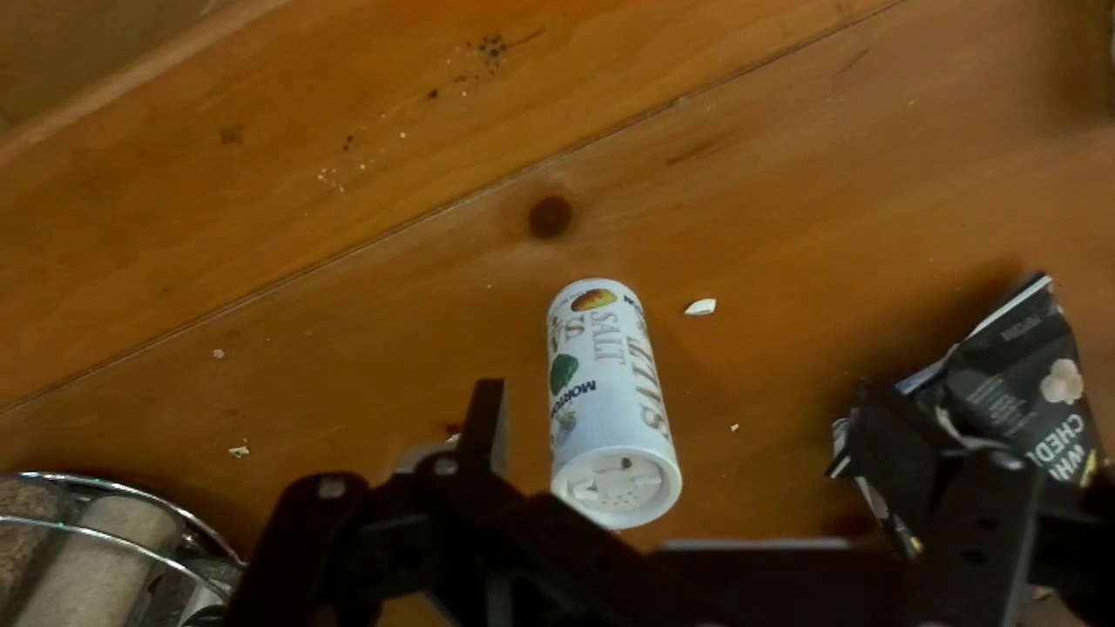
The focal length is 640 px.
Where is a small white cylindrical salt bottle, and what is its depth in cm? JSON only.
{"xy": [611, 382], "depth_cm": 21.5}
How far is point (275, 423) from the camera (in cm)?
30.4
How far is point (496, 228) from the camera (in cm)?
24.3
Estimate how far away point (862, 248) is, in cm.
25.5
